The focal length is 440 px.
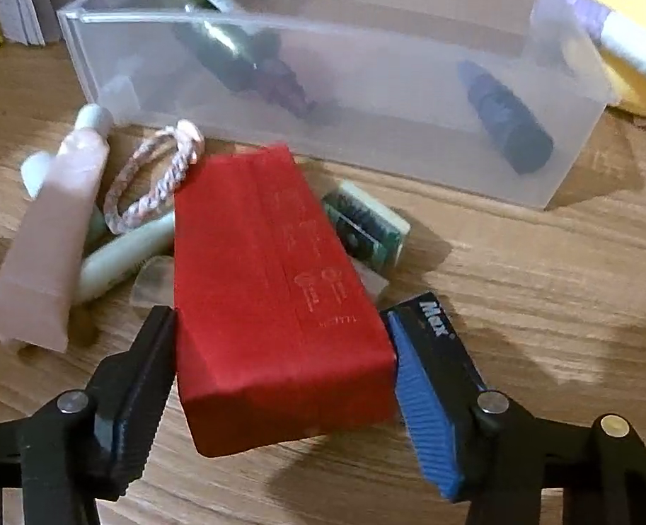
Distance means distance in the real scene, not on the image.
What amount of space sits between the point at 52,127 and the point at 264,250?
0.192 m

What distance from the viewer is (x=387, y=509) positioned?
12.5 cm

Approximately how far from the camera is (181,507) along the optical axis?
0.397ft

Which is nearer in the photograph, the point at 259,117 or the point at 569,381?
the point at 569,381

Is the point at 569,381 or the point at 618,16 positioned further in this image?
the point at 618,16

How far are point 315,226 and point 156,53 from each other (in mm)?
116

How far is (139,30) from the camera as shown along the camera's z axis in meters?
0.163

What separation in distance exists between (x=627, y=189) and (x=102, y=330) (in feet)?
0.927

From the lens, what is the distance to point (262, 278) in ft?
0.405

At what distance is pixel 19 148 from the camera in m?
0.213

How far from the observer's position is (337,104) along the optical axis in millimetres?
179

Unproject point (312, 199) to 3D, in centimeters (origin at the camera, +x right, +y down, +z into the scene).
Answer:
(-0.4, -2.2, 15.2)

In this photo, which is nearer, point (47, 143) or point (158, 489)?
point (158, 489)

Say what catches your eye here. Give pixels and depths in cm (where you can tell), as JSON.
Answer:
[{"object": "dark blue bottle", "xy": [506, 126], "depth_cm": 16.4}, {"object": "clear plastic bin", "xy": [358, 94]}, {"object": "dark green bottle", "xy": [245, 59], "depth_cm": 16.8}, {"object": "pink tube", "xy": [54, 228], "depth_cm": 15.1}, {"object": "red pack", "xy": [273, 278], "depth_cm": 12.3}, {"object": "pale green tube", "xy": [124, 260], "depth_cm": 16.0}]

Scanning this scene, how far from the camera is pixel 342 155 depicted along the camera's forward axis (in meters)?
0.206

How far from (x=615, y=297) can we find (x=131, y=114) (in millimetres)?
266

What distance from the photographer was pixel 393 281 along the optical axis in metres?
0.175

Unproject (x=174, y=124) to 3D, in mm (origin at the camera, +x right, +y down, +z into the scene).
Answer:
(-79, -72, 215)
